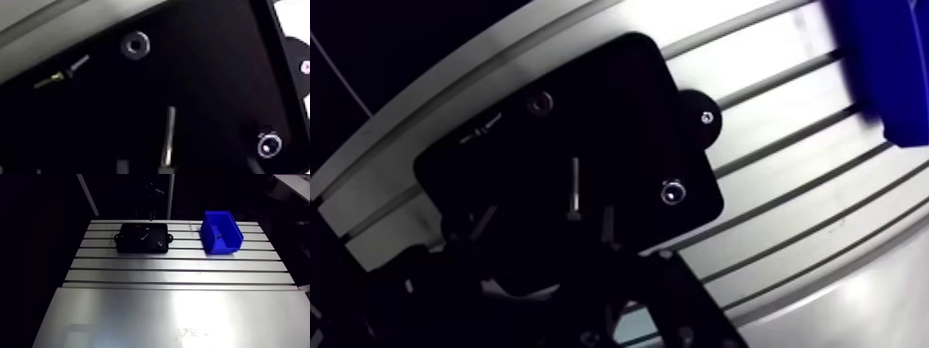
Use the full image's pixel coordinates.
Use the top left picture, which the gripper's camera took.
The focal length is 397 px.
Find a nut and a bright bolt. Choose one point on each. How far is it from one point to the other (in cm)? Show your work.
Nut: at (136, 44), depth ~ 23.5 cm
Bright bolt: at (167, 139), depth ~ 25.4 cm
Offset across the image ~ 6.1 cm
Depth offset = 25.4 - 23.5 = 1.9 cm
Straight-line distance = sqrt(offset across the image**2 + depth offset**2) = sqrt(6.1**2 + 1.9**2) = 6.4 cm
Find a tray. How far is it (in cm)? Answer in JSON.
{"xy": [218, 50], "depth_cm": 23.7}
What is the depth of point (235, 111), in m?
0.253
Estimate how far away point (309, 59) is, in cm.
23.6
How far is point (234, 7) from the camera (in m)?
0.225
